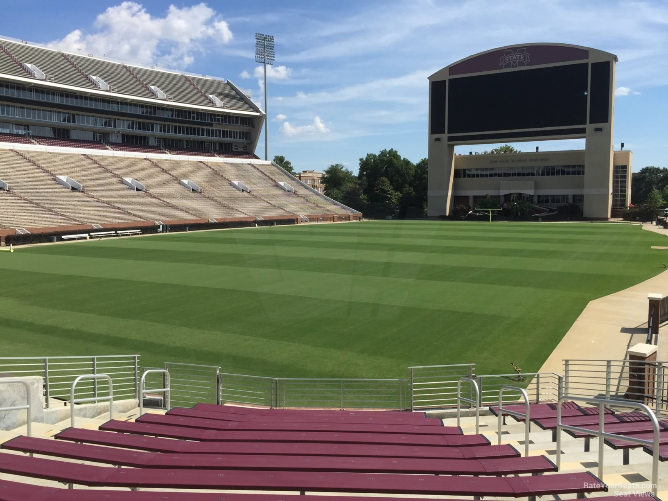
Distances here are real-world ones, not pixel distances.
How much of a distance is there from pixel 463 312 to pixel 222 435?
14.0m

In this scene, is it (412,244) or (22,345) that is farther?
(412,244)

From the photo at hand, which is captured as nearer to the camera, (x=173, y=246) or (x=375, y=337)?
(x=375, y=337)

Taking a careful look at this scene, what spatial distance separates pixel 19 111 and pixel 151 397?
69568 mm

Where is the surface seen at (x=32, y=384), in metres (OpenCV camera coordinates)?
(-4.44, 1.97, 7.82)

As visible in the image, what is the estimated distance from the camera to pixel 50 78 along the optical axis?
67250 millimetres

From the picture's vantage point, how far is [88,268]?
97.5ft

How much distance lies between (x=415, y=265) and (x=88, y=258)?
818 inches

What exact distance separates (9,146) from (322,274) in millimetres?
50215

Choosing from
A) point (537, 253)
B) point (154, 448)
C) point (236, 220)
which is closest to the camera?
point (154, 448)

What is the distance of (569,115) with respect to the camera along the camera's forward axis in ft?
249

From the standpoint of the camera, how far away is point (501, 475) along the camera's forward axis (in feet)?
16.5

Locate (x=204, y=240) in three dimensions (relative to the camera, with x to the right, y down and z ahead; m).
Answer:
(-11.47, -0.88, 46.84)

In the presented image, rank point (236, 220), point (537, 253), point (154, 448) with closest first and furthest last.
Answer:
point (154, 448) < point (537, 253) < point (236, 220)

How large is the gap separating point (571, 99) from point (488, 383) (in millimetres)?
74480

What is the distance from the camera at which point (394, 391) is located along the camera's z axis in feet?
40.3

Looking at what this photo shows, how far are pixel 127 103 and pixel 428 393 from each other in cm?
7787

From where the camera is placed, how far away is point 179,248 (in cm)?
4012

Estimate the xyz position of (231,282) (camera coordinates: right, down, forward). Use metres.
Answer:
(-4.95, 1.53, 25.53)

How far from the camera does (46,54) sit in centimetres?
7288

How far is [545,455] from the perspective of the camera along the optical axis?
6484 millimetres

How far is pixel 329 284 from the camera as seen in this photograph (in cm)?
2483
